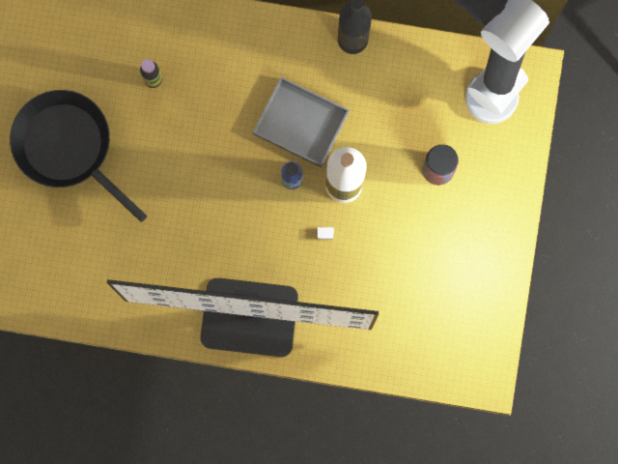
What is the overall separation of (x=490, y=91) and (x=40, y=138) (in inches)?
42.78

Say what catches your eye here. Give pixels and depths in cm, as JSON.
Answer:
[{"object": "jar", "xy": [440, 164], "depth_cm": 368.8}]

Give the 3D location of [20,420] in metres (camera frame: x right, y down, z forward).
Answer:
(-0.828, 0.540, 4.536)

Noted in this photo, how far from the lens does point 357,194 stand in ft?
12.37

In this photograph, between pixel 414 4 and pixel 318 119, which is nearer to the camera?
pixel 318 119

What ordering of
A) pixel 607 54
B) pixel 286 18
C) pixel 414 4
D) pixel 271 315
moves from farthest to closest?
pixel 607 54
pixel 414 4
pixel 286 18
pixel 271 315

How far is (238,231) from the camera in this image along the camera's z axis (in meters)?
3.79

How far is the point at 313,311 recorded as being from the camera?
134.38 inches

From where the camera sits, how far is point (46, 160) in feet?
12.50

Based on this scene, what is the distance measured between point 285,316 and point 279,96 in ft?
1.90

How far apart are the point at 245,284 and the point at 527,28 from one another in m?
0.96

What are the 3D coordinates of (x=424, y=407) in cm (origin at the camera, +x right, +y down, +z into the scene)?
(33.2, 50.5, 454.6)

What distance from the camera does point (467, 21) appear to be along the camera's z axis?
4.37 metres

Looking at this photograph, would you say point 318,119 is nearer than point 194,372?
Yes

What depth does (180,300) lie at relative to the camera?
3500mm

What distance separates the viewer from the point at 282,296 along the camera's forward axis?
12.323ft

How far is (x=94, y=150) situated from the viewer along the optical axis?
3.81 metres

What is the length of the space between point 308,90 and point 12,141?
0.72 metres
